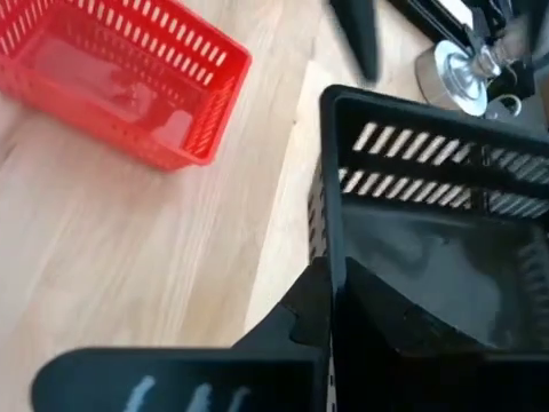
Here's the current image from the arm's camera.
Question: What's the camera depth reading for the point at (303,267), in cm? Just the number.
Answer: 33.4

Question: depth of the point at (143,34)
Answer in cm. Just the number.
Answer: 29.7

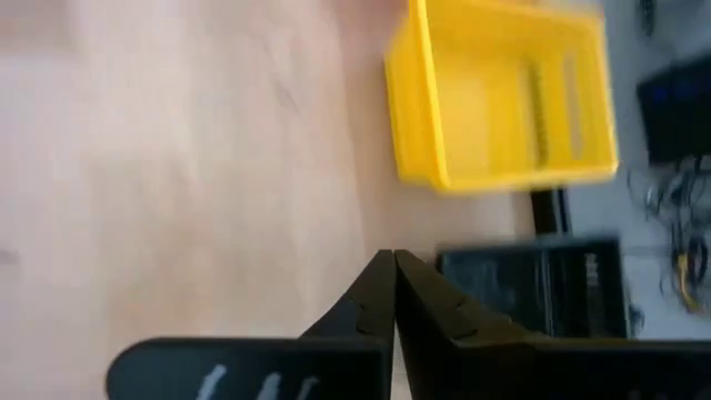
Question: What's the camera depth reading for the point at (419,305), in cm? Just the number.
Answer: 7.4

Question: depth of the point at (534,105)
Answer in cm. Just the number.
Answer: 28.3

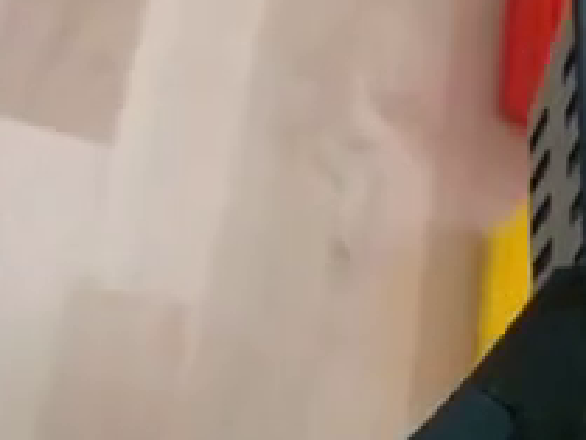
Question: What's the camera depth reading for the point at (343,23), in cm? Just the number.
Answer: 41.0

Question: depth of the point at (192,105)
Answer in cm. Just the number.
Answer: 37.1

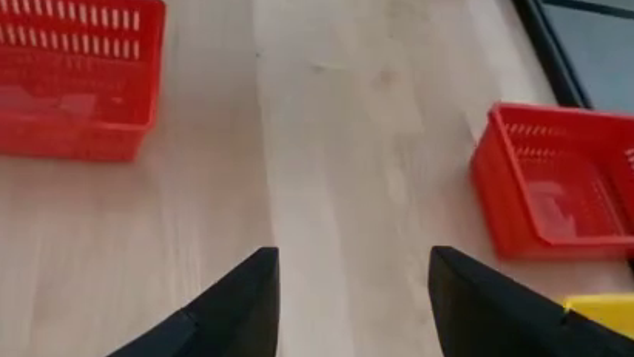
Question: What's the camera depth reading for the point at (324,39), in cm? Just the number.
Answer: 45.0

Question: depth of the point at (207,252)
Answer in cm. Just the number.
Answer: 31.8

